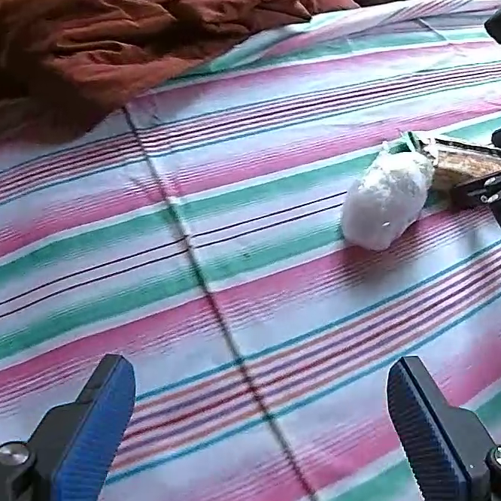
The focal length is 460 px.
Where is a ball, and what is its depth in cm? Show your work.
Position in the image: (387, 195)
Edge pixels: (361, 176), (412, 223)
Size in pixels = √((412 − 361)² + (223 − 176)²) = 69 px
Real size ≈ 3.9 cm
Distance = focal length × real size ÷ size in pixels = 460 × 3.9 ÷ 69 = 26.0 cm
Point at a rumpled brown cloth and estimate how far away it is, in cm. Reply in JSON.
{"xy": [112, 37], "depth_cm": 31.4}
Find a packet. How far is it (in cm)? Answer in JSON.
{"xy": [466, 157], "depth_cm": 30.1}
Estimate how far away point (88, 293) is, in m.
0.228
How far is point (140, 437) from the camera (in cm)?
18.4
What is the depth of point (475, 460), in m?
0.072
